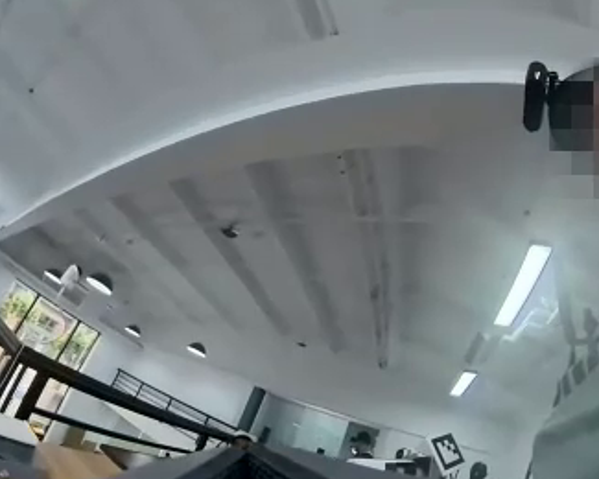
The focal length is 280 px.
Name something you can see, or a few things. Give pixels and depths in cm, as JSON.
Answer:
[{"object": "box", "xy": [0, 446], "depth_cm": 31.7}]

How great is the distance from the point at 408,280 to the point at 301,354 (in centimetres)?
369.1

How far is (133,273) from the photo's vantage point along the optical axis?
599.6cm

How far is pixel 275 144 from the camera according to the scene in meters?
1.193

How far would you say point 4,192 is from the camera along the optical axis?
3388 mm

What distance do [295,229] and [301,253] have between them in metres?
0.440

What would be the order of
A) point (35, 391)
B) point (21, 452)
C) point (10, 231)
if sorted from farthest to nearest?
point (10, 231) → point (35, 391) → point (21, 452)

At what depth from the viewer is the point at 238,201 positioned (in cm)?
367.8

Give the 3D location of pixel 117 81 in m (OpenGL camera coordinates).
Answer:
(-1.961, 1.945, -2.697)

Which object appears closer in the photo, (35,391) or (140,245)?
(35,391)

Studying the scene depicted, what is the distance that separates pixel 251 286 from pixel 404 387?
3890 millimetres

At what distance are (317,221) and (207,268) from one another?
2.657m

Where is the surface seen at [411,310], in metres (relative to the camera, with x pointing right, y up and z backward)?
(1.636, -0.957, -3.894)

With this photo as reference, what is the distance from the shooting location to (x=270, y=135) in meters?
1.166

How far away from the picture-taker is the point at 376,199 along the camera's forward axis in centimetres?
282.1

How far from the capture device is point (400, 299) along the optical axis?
12.512 ft

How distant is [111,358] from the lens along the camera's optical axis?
5838 millimetres

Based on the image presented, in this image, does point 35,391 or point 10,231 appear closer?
point 35,391
